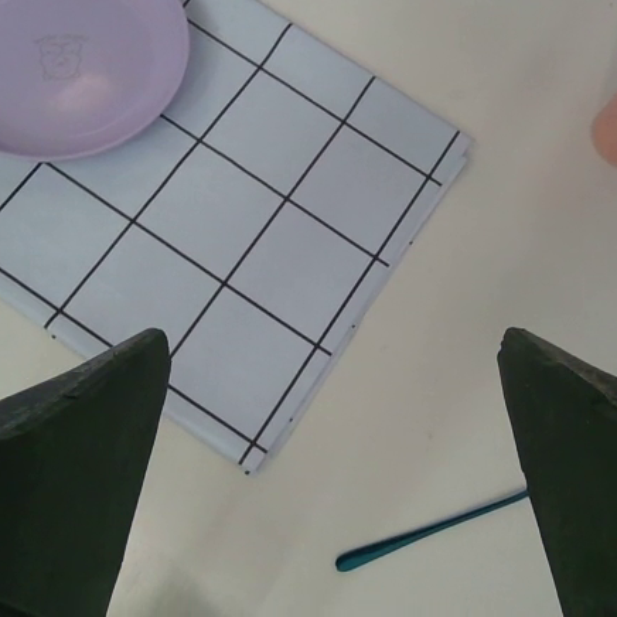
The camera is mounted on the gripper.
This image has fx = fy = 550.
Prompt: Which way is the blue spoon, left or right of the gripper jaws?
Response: right

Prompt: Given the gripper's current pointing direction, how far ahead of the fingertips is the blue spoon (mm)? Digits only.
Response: 6

